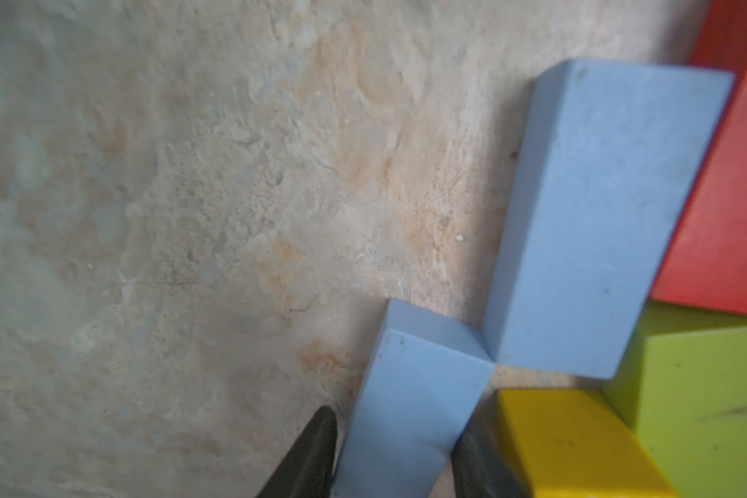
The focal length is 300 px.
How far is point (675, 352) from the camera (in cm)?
6.3
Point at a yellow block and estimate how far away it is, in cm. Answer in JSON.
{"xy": [570, 442], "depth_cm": 6.9}
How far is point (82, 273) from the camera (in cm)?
8.5
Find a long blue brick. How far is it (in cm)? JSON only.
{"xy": [602, 221], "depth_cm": 5.8}
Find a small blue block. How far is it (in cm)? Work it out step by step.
Position in the image: (409, 406)
Opposite edges: (357, 397), (460, 433)
Apparent size = √((460 − 357)² + (433 − 397)²) = 109 px
Actual size ≈ 2.7 cm
Depth = focal length × actual size ÷ apparent size = 300 × 2.7 ÷ 109 = 7.4 cm
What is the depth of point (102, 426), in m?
0.10
